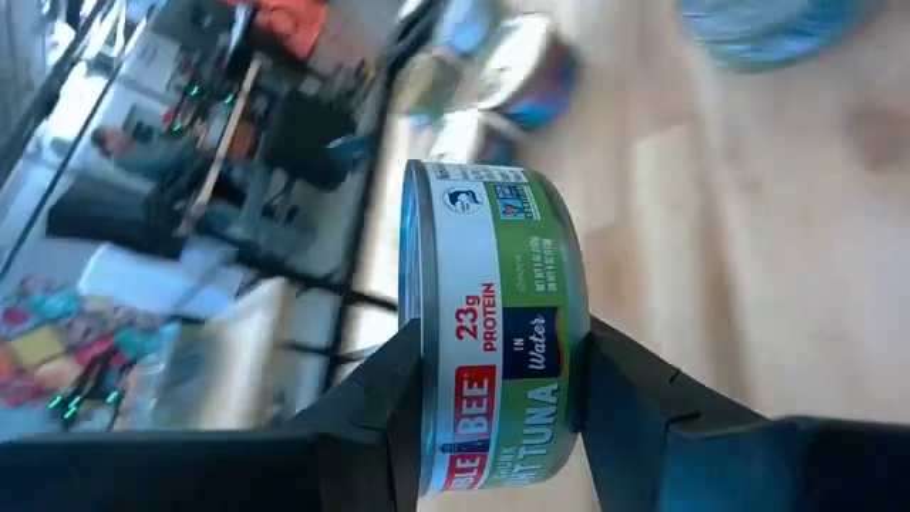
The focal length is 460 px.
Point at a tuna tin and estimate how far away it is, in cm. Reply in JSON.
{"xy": [475, 140], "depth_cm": 36.2}
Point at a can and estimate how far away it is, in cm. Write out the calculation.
Position in the image: (491, 270)
Endpoints: (421, 327), (587, 327)
Size in the image = 587 − 421 = 166 px
Physical size ≈ 3.3 cm
Distance from the camera = focal length × physical size / size in the image = 460 × 3.3 / 166 = 9.1 cm
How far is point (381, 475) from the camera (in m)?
0.058
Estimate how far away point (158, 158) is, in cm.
373.9
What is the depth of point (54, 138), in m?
3.468
